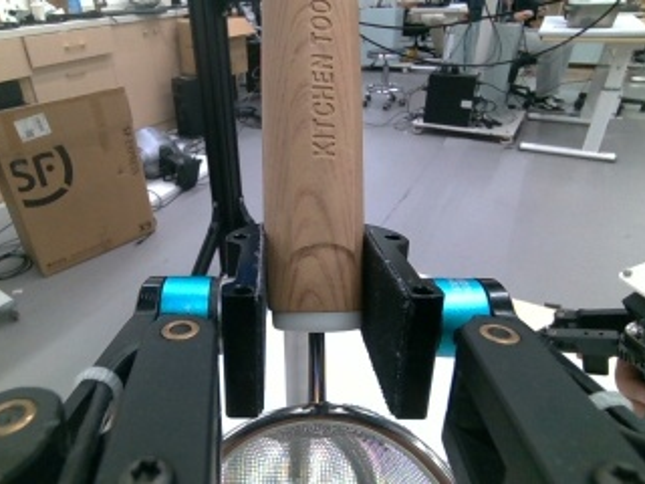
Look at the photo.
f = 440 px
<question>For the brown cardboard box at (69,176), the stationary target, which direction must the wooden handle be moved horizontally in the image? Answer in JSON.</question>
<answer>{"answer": "left"}</answer>
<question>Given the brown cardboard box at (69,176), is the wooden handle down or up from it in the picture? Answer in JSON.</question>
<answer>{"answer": "down"}</answer>
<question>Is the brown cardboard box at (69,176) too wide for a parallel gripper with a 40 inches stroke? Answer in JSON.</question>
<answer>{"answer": false}</answer>
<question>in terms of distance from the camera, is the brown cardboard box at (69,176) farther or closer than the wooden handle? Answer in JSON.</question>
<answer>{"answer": "farther"}</answer>
